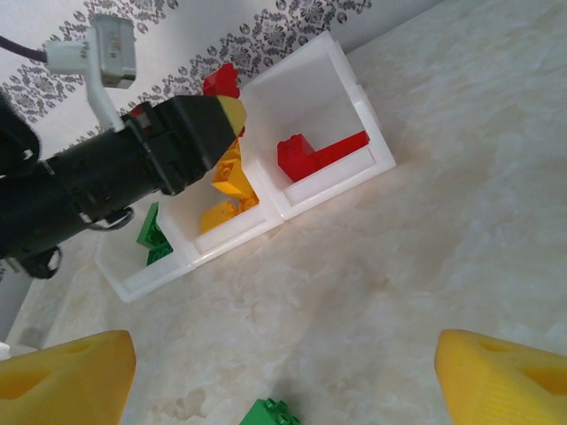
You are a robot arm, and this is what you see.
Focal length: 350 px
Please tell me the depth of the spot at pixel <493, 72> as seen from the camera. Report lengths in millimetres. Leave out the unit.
332
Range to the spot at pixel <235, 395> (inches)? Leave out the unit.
12.4
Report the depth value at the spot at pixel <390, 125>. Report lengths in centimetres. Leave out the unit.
37.3
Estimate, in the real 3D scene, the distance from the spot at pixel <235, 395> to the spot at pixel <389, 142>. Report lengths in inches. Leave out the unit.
11.4
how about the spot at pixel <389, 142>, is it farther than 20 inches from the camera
No
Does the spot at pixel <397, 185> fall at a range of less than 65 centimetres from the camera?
Yes
